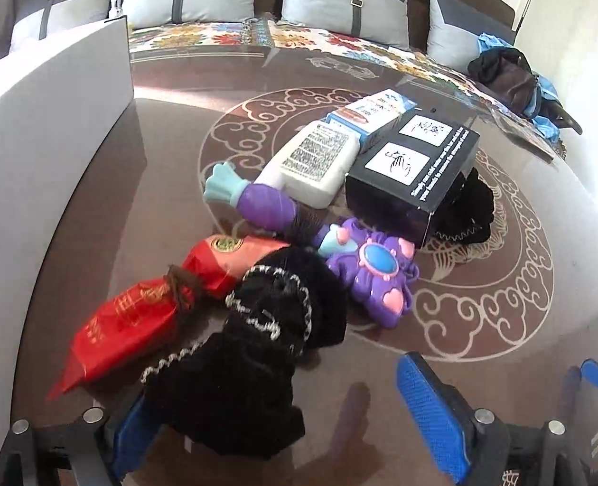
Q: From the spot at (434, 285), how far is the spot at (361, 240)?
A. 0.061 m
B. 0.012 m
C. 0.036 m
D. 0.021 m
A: A
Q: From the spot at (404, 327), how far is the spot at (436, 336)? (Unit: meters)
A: 0.022 m
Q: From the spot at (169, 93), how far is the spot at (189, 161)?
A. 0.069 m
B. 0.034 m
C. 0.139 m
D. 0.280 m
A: C
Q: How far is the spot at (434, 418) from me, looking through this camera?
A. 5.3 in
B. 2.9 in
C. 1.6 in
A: B
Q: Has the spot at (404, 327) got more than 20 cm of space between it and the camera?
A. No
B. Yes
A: A
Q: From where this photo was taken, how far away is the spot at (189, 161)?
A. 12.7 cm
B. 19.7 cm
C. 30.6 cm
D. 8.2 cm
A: B
